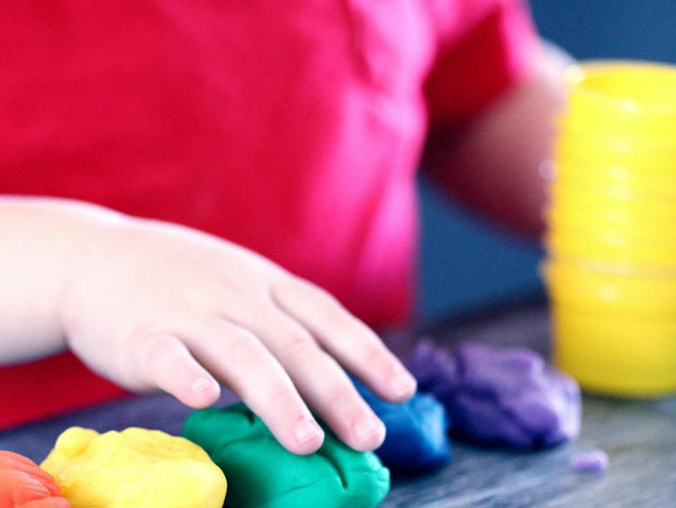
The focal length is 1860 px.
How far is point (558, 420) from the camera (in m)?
0.590
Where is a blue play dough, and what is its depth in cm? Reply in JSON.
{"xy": [410, 432], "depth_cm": 55.3}
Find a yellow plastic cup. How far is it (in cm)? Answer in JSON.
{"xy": [652, 102], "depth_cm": 69.1}
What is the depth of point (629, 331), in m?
0.665
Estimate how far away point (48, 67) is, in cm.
68.4
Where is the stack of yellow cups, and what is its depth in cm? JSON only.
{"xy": [642, 223], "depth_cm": 64.6}
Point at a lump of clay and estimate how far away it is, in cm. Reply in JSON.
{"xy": [498, 394], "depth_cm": 59.7}
